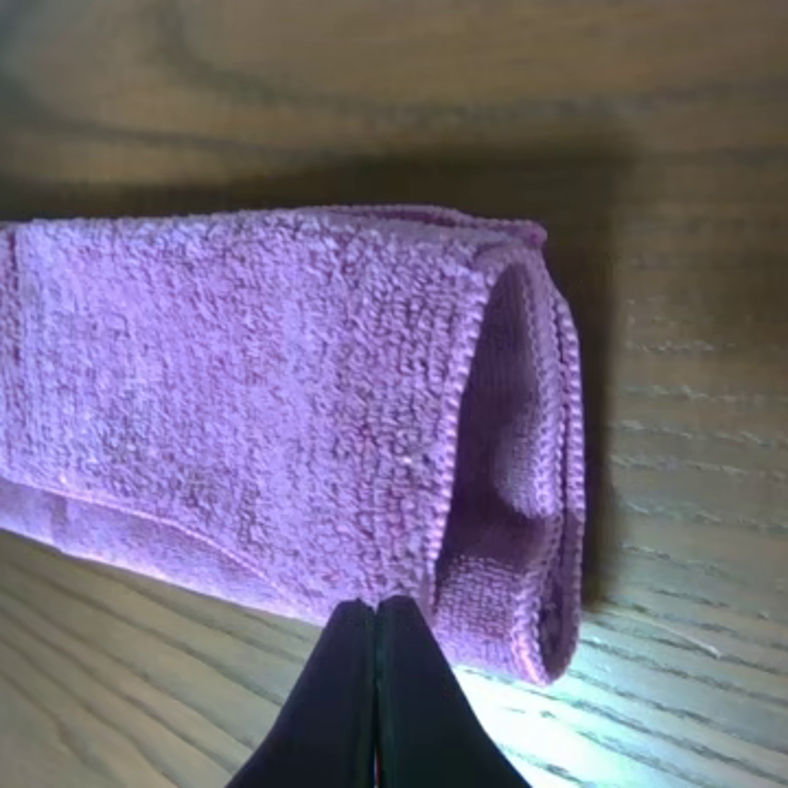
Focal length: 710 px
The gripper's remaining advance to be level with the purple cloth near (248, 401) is 7.1 centimeters.
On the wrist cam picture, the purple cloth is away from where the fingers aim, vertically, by 0.3 centimeters up.
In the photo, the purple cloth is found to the left of the gripper.
